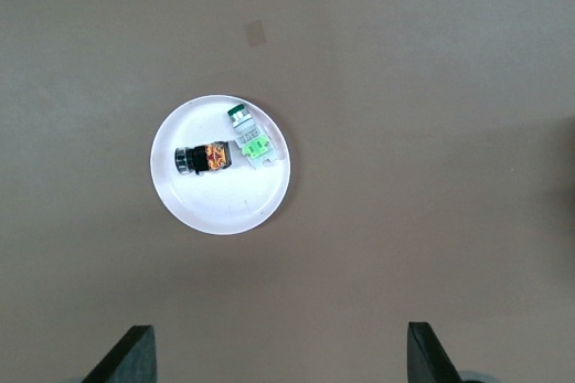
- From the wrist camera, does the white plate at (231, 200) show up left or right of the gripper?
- Left
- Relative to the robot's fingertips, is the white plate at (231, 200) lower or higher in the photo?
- Higher
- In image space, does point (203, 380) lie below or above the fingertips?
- Below
